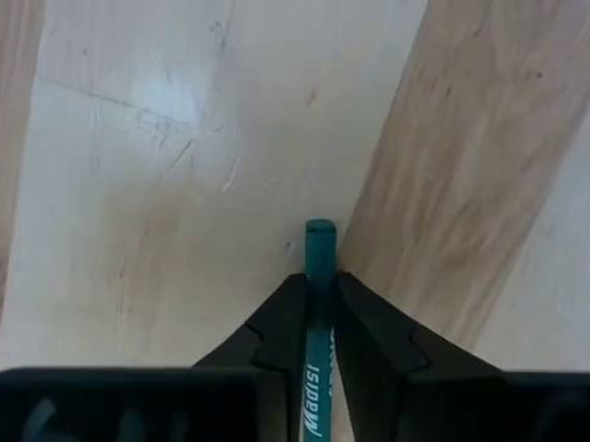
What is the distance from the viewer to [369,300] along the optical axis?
8.7cm

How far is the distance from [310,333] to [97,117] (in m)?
0.072

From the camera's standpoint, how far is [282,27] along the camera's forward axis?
0.085 m

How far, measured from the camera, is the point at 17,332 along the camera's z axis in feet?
0.357

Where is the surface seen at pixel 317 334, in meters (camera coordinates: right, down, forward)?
(0.005, 0.028, 0.097)

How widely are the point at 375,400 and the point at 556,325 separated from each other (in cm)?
5.9

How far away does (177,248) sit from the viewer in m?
0.099

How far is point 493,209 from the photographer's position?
0.093m

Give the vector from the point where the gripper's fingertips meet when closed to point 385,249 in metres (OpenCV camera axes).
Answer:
(0.014, -0.013, -0.013)

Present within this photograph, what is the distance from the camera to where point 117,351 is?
10.9cm

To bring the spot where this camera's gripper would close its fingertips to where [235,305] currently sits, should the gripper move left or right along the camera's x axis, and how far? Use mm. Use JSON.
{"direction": "left", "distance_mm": 23}

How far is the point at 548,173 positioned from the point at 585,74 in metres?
0.021

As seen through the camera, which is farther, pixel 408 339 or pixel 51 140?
pixel 51 140

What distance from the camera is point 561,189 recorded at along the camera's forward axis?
91mm

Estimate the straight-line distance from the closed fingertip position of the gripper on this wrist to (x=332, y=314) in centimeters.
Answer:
1.2

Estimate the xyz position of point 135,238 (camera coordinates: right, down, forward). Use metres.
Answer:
(-0.040, 0.005, 0.099)

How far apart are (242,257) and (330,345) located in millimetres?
31

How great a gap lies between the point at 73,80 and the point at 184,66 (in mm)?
27

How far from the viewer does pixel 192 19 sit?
3.34 inches

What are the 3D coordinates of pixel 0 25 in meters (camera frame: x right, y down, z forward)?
(-0.066, -0.044, 0.087)

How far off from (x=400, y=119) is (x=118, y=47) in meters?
0.064

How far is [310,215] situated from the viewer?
3.76 inches

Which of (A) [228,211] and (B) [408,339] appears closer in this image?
(B) [408,339]
